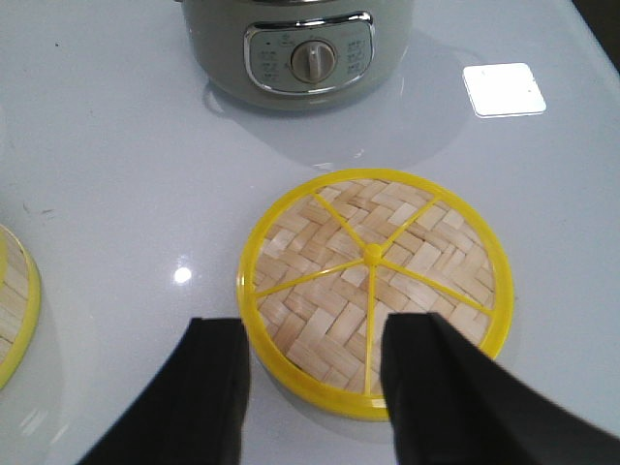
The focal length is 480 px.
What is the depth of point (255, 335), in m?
0.365
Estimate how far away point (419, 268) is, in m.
0.372
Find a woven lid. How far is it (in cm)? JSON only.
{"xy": [358, 246], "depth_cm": 38.1}
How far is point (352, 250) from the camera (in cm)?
38.1
